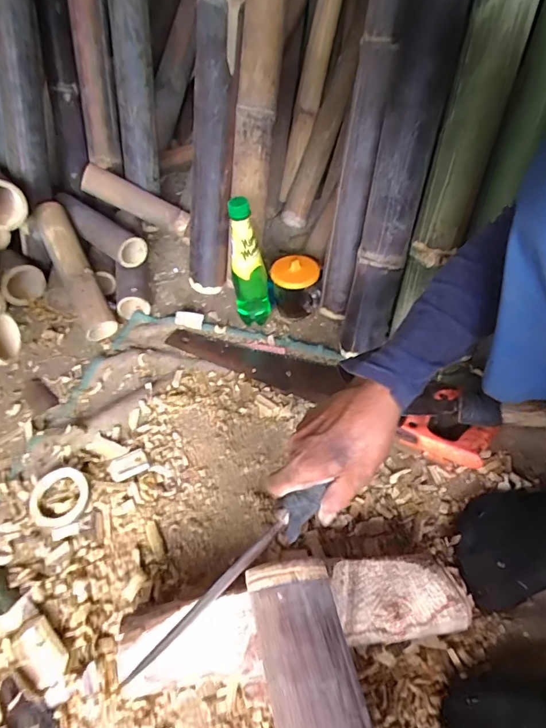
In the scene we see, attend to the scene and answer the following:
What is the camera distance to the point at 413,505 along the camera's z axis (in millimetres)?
530

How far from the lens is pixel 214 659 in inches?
15.45

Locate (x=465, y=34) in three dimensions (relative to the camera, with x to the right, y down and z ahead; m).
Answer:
(0.219, -0.375, 0.495)

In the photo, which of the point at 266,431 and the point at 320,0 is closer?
the point at 266,431

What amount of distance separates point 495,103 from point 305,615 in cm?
57.5

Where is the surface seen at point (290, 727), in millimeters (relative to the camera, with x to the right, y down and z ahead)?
(13, 268, 317)

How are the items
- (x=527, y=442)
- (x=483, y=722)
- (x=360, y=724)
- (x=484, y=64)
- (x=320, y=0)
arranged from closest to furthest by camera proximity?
(x=360, y=724) → (x=483, y=722) → (x=484, y=64) → (x=527, y=442) → (x=320, y=0)

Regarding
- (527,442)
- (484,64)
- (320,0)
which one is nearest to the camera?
(484,64)

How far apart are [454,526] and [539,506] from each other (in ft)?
0.31

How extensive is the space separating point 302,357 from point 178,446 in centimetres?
23.8

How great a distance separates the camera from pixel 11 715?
1.318ft

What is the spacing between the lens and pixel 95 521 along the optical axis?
1.727 feet

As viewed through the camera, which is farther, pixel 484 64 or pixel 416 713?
pixel 484 64

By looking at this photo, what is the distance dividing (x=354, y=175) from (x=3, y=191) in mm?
540

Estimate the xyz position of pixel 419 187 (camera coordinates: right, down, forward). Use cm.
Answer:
(18.9, -22.7, 56.1)

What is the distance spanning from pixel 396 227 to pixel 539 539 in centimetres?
40.1

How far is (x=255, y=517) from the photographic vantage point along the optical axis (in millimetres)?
530

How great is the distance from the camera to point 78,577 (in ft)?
1.58

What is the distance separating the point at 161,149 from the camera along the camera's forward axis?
102.1 centimetres

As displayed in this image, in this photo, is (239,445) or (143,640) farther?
(239,445)

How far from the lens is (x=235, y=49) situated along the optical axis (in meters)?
0.63

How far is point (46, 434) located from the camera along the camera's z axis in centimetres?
60.9

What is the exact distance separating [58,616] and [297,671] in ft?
0.93
